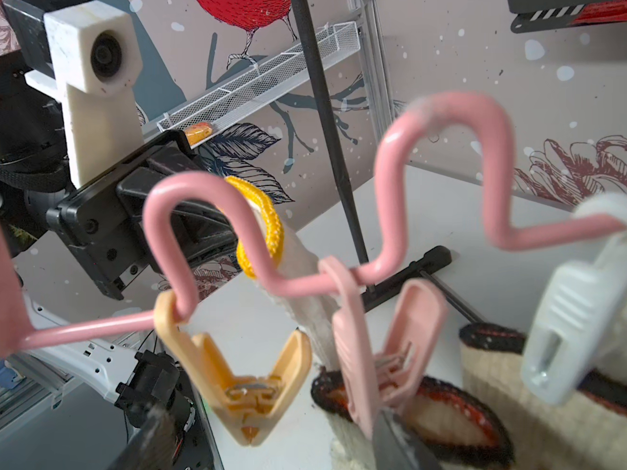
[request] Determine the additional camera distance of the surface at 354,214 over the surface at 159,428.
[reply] approx. 0.408m
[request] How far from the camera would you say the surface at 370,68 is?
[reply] approx. 0.855m
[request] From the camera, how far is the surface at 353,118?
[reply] approx. 0.902m
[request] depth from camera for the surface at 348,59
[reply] approx. 0.832m
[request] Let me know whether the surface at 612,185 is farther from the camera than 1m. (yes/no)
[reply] no
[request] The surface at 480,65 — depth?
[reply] approx. 0.684m
